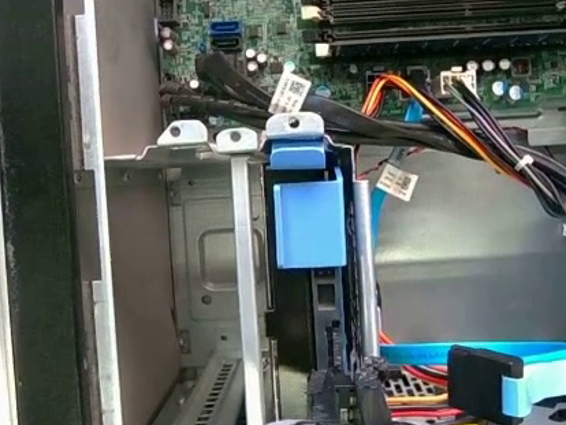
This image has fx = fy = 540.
Q: Okay, the spot at (59, 424) versus the spot at (454, 78): which one's closer to the camera?
A: The spot at (59, 424).
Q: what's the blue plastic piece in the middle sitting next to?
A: It's next to a vertical silver metal bar on its left.
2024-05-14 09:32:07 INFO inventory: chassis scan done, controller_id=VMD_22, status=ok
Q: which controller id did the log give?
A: The log gives controller id VMD_22.
Q: Along the camera's optical axis, how much farther is the point at (204, 258) than the point at (309, 237), in centimetres?
A: 15.9 cm.
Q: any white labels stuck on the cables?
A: Yes, there are white labels on the cables.
Q: Tell me the distance between the point at (309, 237) and the spot at (306, 190). Give it in centimetres.
A: 1.4 cm.
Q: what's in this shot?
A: It's a top-down view inside an open computer chassis, with a green circuit board at the top, metal brackets, bundled cables and a blue plastic part in the middle.
